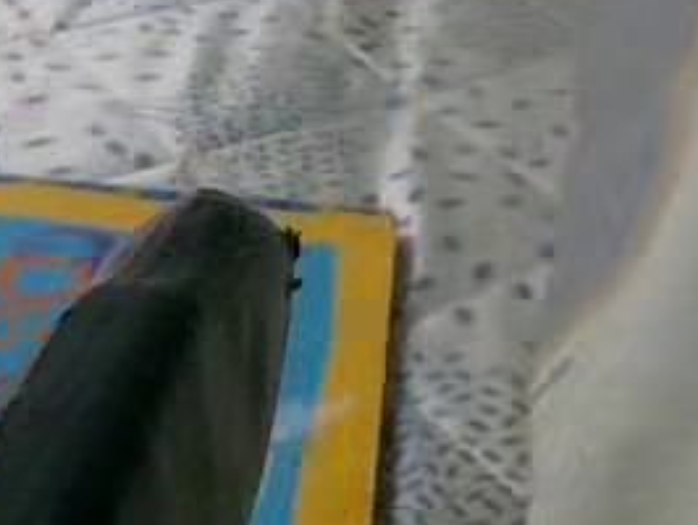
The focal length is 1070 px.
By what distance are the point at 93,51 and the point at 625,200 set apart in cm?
26.6

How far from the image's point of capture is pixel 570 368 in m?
0.212

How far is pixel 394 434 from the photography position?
28.0cm

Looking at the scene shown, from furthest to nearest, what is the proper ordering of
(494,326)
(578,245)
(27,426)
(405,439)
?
(494,326) > (405,439) > (578,245) > (27,426)

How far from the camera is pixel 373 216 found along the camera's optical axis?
1.120 feet

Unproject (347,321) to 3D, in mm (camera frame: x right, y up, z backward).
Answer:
(1, -16, -302)

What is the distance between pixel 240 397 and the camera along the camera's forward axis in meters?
0.088

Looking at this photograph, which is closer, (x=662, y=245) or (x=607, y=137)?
(x=662, y=245)

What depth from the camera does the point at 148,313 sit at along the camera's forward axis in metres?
0.076

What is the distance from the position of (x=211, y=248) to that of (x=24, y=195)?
275 millimetres

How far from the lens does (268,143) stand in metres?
0.384

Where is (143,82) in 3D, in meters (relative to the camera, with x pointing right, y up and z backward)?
(-0.075, 0.068, -0.412)

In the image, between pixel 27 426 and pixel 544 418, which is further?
pixel 544 418

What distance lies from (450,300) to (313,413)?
65mm

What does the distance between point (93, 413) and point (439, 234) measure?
282mm

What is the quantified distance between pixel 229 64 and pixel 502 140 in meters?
0.113

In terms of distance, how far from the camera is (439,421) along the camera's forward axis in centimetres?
28.3

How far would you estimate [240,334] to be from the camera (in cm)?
8.7

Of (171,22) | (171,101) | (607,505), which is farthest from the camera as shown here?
(171,22)

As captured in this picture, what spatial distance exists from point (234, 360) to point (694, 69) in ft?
0.554

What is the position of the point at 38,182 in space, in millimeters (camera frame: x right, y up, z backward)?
(-96, 26, -354)

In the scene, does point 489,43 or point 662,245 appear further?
point 489,43

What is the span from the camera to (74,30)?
0.442 meters
